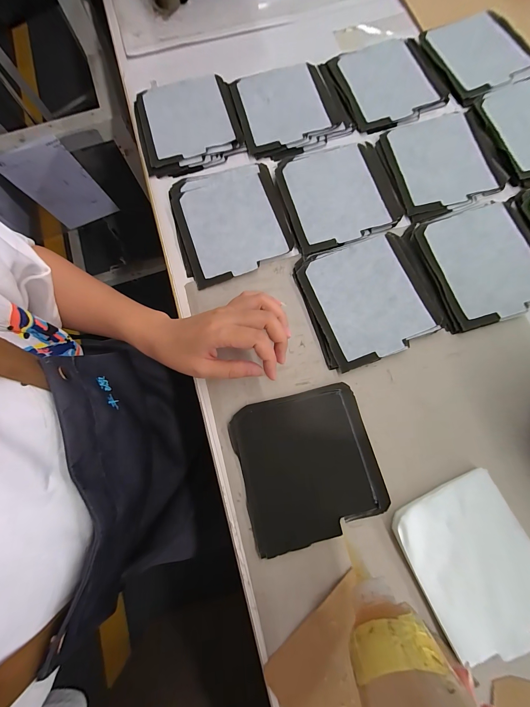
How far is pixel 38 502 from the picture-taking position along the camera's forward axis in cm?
20.3

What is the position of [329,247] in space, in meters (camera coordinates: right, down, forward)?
(0.078, -0.128, 0.335)

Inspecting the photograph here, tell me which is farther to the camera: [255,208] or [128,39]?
[128,39]

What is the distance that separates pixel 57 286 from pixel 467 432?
46.6cm

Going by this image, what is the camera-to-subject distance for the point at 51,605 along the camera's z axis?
0.633 feet

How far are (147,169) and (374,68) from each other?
36.0 centimetres

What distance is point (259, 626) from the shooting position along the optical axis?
250mm

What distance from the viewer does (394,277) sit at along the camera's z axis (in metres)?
0.324

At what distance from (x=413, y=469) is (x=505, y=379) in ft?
0.474

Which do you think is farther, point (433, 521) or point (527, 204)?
point (527, 204)

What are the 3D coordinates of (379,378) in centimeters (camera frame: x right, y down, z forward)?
(12.6, 2.7, 30.2)

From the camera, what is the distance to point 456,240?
0.328 metres

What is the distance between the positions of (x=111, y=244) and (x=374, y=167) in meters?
1.005

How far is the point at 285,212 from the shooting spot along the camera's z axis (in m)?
0.353

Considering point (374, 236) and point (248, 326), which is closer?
point (248, 326)

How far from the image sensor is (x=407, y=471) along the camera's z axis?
0.278m

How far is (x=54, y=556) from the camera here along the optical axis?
0.201 m

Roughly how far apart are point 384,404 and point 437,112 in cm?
41.4

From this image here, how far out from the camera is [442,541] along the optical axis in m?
0.255

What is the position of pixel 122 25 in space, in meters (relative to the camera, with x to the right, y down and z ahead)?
(-0.222, -0.510, 0.430)

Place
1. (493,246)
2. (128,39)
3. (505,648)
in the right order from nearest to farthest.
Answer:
(505,648) → (493,246) → (128,39)

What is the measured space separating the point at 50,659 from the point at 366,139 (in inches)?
23.90

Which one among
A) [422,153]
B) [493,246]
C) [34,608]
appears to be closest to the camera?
[34,608]
